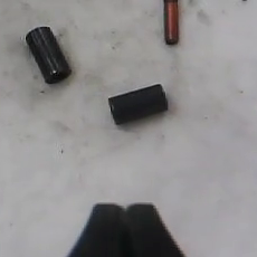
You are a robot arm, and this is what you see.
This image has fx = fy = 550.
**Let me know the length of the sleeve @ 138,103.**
1.4 inches

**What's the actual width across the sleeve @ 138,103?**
0.7 inches

